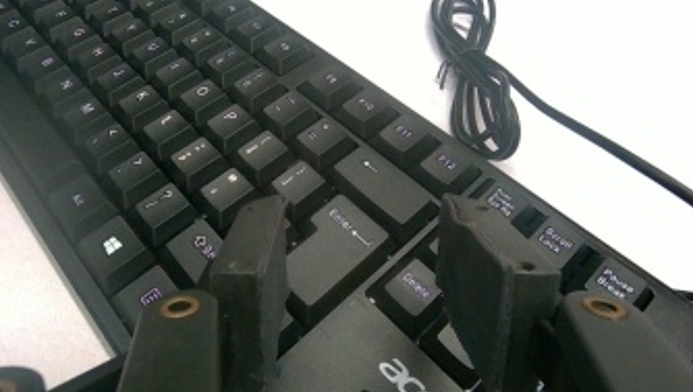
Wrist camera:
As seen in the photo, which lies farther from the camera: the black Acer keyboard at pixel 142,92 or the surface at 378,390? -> the black Acer keyboard at pixel 142,92
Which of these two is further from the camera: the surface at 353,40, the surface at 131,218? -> the surface at 353,40
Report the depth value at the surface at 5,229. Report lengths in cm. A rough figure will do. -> 16 centimeters
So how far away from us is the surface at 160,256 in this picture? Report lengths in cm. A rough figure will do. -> 13 centimeters
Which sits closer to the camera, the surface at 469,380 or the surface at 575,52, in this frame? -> the surface at 469,380
